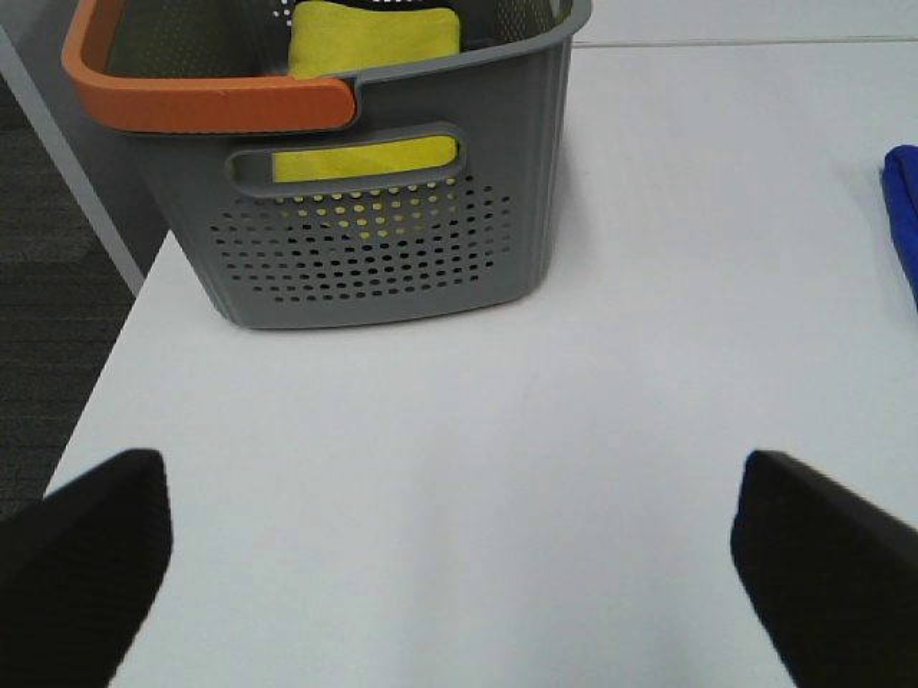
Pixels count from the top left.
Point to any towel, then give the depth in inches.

[904, 215], 17.0 in

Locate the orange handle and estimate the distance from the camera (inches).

[201, 101], 11.7 in

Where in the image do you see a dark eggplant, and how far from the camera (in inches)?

Not in this picture.

